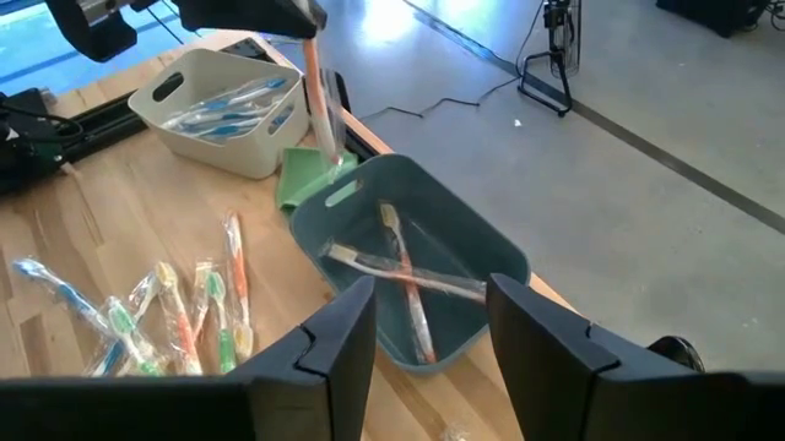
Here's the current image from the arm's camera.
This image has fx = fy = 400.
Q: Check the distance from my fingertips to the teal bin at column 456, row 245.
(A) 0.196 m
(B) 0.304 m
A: B
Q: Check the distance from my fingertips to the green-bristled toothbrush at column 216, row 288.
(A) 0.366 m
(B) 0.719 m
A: A
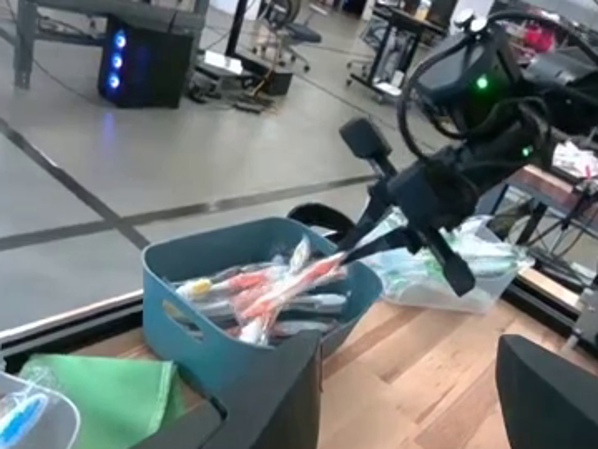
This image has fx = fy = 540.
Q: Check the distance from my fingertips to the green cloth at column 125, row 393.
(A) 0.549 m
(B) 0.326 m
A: B
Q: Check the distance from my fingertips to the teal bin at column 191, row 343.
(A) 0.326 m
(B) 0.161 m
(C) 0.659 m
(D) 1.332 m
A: A
